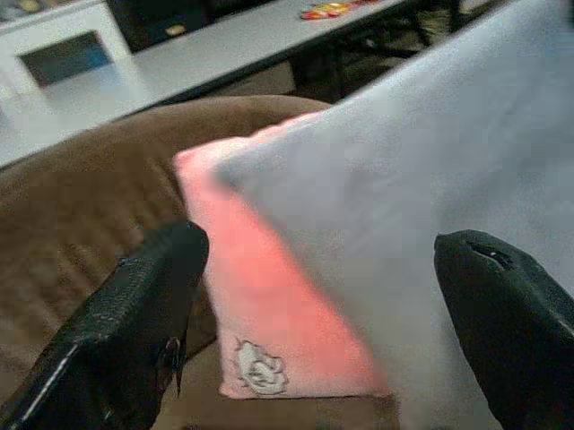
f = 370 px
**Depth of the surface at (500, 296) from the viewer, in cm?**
7 cm

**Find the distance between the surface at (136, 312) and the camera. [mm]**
63 mm

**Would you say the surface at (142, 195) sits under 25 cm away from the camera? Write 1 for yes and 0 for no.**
0

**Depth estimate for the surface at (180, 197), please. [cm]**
53 cm

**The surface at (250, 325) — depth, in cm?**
44 cm

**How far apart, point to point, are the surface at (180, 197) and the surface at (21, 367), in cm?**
28 cm

